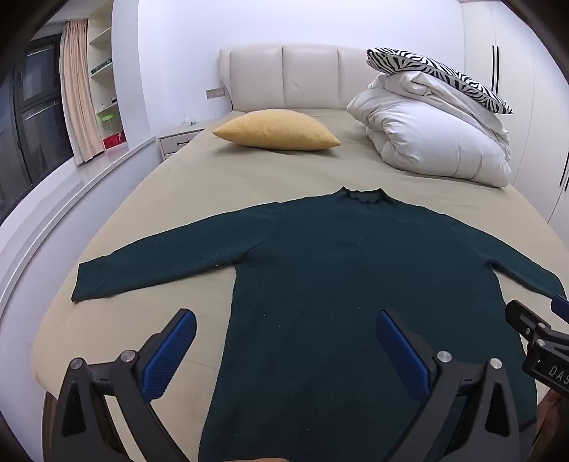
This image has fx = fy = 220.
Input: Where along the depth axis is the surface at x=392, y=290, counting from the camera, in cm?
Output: 28.6
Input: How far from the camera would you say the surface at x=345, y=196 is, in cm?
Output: 47.9
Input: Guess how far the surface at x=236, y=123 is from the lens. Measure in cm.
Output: 66.8
